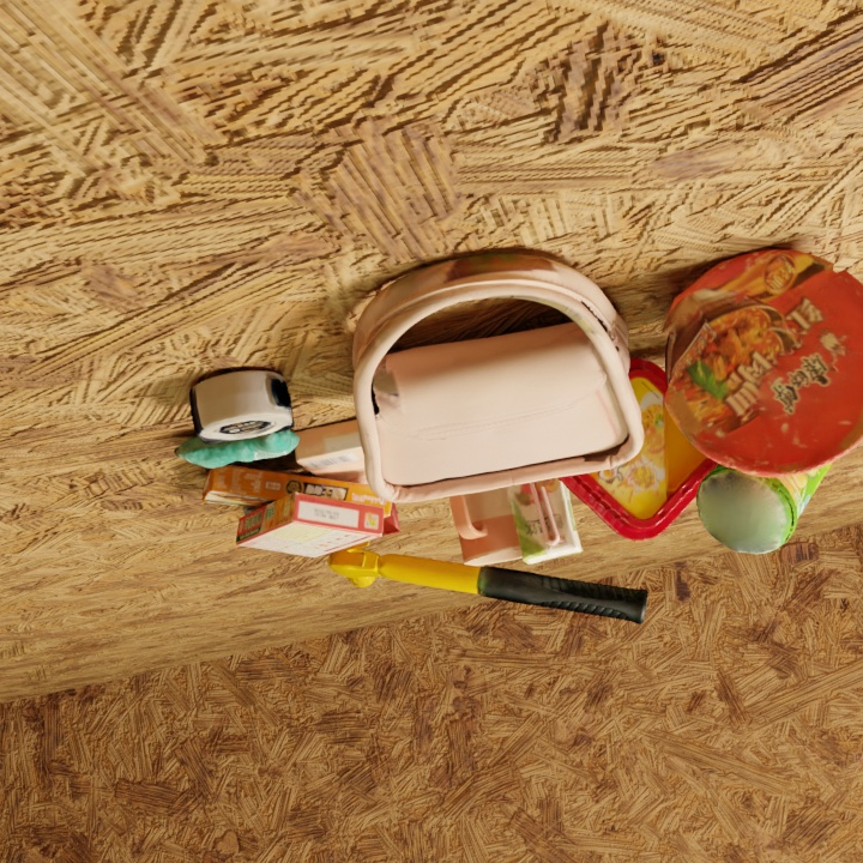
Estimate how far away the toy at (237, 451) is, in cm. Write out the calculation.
Opposite edges: (175, 453), (299, 443)
Actual size ~ 9.4 cm
Size in pixels = sqrt((299 - 175)**2 + (453 - 443)**2) = 124 px
Focal length ~ 1100 px
Distance from the camera = focal length * actual size / size in pixels = 1100 * 9.4 / 124 = 83.4 cm
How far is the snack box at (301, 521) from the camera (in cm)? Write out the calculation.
Opposite edges: (244, 514), (381, 536)
Actual size ~ 11.7 cm
Size in pixels = sqrt((381 - 244)**2 + (536 - 514)**2) = 139 px
Distance from the camera = focal length * actual size / size in pixels = 1100 * 11.7 / 139 = 92.6 cm
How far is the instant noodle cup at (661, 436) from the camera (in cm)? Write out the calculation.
Opposite edges: (666, 375), (589, 508)
Actual size ~ 12.3 cm
Size in pixels = sqrt((666 - 589)**2 + (508 - 375)**2) = 154 px
Distance from the camera = focal length * actual size / size in pixels = 1100 * 12.3 / 154 = 87.9 cm
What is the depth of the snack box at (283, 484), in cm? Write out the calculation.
Opposite edges: (203, 494), (390, 504)
Actual size ~ 16.1 cm
Size in pixels = sqrt((390 - 203)**2 + (504 - 494)**2) = 187 px
Distance from the camera = focal length * actual size / size in pixels = 1100 * 16.1 / 187 = 94.7 cm
